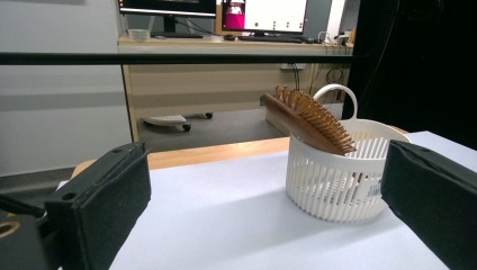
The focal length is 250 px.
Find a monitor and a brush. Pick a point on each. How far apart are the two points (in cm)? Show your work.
Monitor: at (262, 17), depth: about 171.0 cm
Brush: at (305, 117), depth: about 25.5 cm
Difference across the image: about 81.4 cm
Depth difference = 171.0 - 25.5 = 145.5 cm
Straight-line distance = sqrt(difference across the image^2 + depth difference^2) = sqrt(81.4^2 + 145.5^2) = 166.7 cm
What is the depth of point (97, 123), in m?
1.30
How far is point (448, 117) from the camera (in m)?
1.26
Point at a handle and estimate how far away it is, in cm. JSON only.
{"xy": [333, 87], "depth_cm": 34.4}
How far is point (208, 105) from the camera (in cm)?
151.6
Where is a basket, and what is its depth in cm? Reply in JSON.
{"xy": [333, 181], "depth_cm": 28.9}
